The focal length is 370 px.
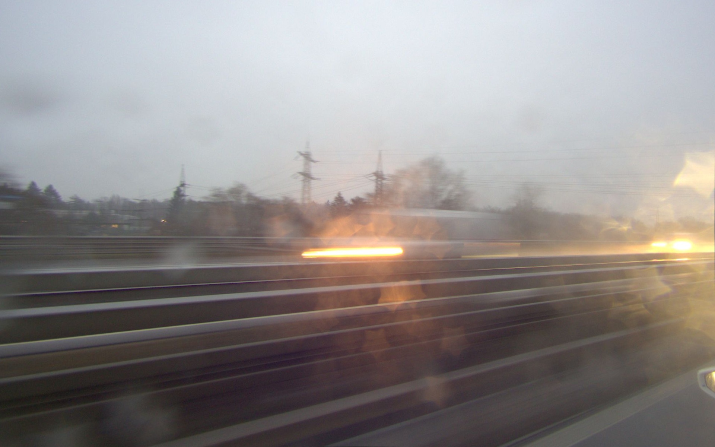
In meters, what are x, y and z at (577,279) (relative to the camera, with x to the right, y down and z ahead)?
(2.92, 0.69, 4.94)

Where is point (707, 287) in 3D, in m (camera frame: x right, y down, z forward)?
(6.21, 1.06, 6.55)

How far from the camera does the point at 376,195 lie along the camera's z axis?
142 feet

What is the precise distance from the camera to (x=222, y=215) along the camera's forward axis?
62.5 feet

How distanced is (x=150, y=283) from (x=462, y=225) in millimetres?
7973

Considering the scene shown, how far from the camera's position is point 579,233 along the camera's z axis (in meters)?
37.4

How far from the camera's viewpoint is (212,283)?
12.9 ft

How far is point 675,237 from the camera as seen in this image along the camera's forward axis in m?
27.6

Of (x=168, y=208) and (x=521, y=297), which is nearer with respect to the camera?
(x=521, y=297)

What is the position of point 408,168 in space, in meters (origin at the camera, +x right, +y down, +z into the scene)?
(6.42, -7.39, 48.69)

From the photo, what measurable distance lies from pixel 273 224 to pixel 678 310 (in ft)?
58.1

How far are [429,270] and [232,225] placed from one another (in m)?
15.6

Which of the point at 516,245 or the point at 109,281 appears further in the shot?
the point at 516,245

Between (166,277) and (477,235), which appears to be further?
(477,235)

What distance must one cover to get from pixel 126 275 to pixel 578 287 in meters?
8.14

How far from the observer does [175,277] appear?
3493 millimetres

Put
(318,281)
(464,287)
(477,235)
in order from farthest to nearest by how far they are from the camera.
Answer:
1. (477,235)
2. (318,281)
3. (464,287)

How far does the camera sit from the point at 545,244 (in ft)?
109

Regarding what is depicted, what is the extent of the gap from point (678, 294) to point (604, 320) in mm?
1858

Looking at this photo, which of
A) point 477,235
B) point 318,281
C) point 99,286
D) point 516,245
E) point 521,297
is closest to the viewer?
point 99,286

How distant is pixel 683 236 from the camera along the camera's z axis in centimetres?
2731

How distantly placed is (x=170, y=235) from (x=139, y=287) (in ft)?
42.3

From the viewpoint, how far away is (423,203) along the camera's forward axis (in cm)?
4615
